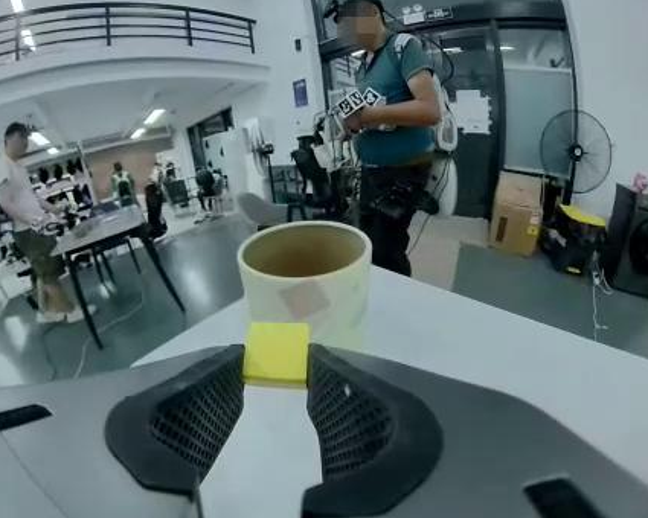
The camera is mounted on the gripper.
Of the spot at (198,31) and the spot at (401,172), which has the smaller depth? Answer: spot at (401,172)
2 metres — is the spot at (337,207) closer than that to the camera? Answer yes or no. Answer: no
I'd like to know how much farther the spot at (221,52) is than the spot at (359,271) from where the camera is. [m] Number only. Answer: 2.27
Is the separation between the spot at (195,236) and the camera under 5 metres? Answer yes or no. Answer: yes
